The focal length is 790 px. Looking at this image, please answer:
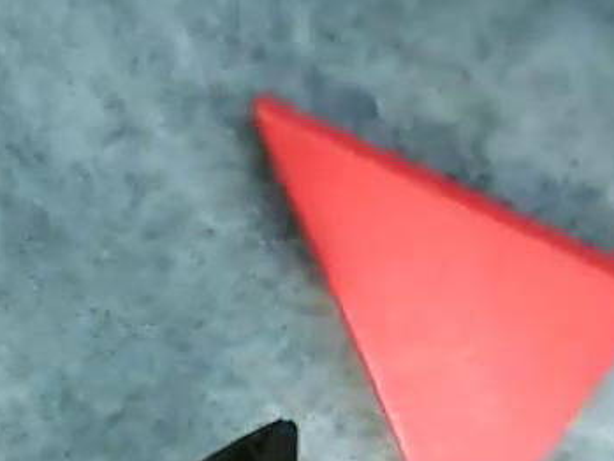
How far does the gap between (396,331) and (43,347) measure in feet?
0.22

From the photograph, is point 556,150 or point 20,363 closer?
point 556,150

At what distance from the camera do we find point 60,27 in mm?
123

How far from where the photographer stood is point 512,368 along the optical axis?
0.12 m

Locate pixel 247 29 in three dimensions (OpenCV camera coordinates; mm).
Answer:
(-9, -29, 119)

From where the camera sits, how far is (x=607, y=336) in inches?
4.74

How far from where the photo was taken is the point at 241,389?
0.15m

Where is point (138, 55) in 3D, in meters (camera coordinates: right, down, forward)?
(-0.025, -0.026, 0.123)

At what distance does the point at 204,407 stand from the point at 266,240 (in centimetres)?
3.8

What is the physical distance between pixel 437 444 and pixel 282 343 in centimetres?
3.2

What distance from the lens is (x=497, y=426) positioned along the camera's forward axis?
0.428 feet

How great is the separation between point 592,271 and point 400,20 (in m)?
0.05

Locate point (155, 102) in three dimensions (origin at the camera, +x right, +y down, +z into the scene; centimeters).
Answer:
(-2.3, -1.9, 12.5)

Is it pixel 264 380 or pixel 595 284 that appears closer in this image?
pixel 595 284

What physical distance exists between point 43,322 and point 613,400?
0.337ft

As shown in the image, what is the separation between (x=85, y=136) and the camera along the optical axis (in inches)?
5.10

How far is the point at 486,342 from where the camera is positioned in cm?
12.4

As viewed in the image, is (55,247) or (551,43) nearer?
(551,43)

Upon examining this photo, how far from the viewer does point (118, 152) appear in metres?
0.13

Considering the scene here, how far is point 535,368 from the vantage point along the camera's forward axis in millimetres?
125
